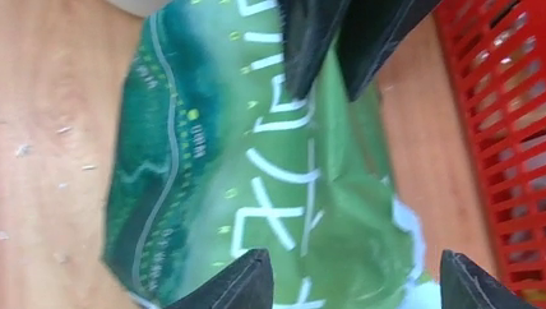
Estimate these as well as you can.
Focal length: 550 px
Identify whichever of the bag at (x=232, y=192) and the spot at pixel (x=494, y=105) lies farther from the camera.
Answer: I think the spot at pixel (x=494, y=105).
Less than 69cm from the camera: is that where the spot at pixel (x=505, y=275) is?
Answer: yep
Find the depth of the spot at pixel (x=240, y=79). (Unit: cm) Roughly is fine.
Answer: Somewhere near 23cm.
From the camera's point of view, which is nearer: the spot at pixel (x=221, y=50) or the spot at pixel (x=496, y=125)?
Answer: The spot at pixel (x=221, y=50) is nearer the lens.
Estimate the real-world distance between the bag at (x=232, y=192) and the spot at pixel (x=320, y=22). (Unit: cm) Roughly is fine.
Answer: Close to 7cm.
